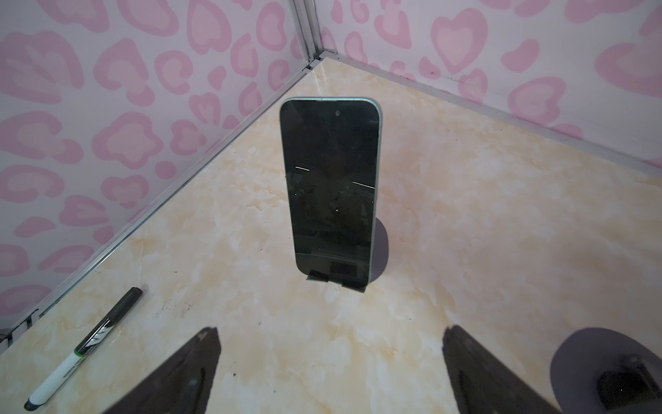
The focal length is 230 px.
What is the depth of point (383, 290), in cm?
24.1
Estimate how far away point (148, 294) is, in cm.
30.0
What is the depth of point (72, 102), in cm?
30.7
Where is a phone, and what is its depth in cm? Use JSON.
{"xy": [329, 128], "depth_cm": 15.3}
